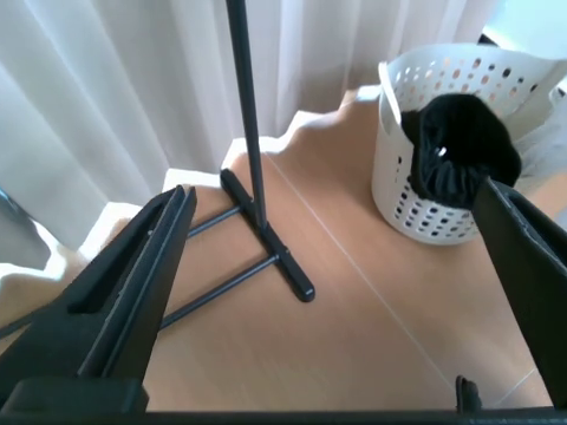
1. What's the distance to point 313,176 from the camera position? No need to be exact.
Its depth is about 1.05 m.
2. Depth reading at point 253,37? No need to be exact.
Looks like 0.81 m.
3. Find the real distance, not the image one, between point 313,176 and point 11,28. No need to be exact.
0.69 m
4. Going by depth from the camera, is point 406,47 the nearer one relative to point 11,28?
No
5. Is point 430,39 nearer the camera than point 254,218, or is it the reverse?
Should be point 254,218.
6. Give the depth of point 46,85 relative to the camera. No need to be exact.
I'd say 0.64 m.
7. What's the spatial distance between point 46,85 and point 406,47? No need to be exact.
Just about 0.94 m.
